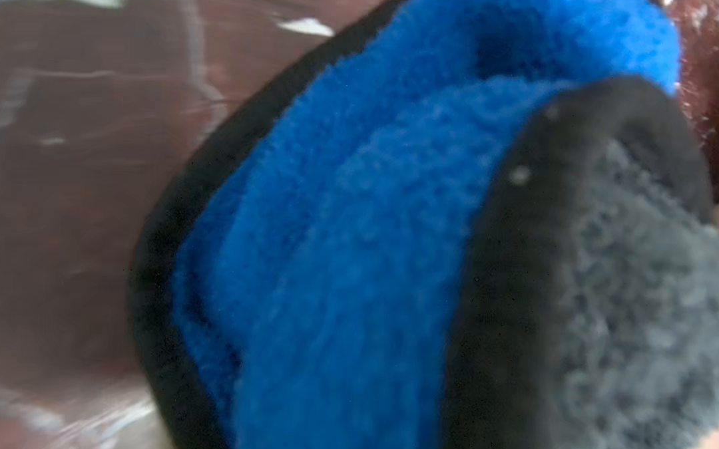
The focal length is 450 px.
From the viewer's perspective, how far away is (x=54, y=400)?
11.9 centimetres

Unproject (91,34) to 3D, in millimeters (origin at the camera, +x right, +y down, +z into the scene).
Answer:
(-64, -43, 105)

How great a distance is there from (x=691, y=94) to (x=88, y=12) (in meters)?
0.21

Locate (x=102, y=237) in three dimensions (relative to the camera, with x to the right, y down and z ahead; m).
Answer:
(-0.064, 0.002, 0.115)

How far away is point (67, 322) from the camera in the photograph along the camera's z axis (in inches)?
4.59

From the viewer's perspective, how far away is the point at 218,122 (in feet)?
0.39

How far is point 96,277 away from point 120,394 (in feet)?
0.10

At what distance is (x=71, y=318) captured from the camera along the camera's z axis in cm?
11.7

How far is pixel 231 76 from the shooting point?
11.7 cm

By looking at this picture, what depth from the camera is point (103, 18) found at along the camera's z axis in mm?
105

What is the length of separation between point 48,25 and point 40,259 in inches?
2.04

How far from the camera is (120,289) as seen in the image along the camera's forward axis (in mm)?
119

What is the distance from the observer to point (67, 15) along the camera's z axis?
10.3 centimetres

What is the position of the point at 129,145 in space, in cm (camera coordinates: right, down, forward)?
(-5.7, -1.9, 11.3)

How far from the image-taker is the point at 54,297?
11.4 centimetres

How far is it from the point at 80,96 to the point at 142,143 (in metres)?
0.02

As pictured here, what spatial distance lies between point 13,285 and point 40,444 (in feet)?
0.13

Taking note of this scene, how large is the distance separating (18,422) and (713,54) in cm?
26.1
